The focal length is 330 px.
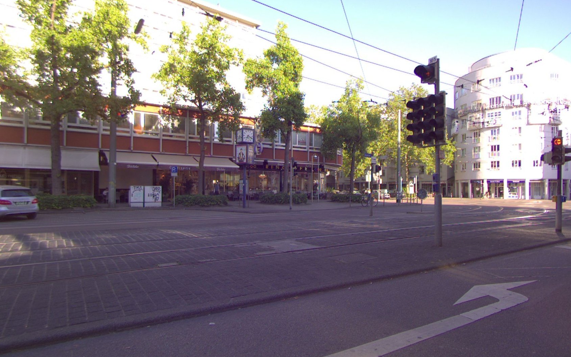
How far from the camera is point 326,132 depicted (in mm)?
33125

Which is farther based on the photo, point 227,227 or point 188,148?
point 188,148

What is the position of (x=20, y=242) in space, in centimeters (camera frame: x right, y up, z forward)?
(-607, -140, 737)

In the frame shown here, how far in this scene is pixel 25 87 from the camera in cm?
1901

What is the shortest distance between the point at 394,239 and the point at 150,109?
23903 millimetres

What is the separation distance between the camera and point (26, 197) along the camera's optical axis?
1498cm

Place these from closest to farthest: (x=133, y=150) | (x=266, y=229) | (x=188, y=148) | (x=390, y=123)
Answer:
(x=266, y=229)
(x=133, y=150)
(x=188, y=148)
(x=390, y=123)

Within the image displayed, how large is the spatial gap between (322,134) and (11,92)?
2539 cm

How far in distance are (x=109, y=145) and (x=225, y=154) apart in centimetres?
1114

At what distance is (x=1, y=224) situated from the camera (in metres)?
12.2

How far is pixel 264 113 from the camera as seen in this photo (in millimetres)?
27736

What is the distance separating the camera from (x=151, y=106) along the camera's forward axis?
87.9 ft

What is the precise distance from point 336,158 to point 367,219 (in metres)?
26.2

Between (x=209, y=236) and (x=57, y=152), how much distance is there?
16.4 meters

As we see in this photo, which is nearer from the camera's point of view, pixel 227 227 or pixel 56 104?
pixel 227 227

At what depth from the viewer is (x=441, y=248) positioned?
7337mm

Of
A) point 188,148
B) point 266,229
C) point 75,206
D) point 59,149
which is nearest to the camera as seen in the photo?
point 266,229

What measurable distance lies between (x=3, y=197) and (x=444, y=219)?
19071 mm

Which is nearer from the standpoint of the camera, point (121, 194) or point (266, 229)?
point (266, 229)

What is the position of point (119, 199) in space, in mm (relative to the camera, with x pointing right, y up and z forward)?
(-13262, -1648, 25958)

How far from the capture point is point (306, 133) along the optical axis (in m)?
36.4

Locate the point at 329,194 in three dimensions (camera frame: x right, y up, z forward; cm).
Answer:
(453, -160, 3484)

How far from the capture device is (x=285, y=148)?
97.1 ft
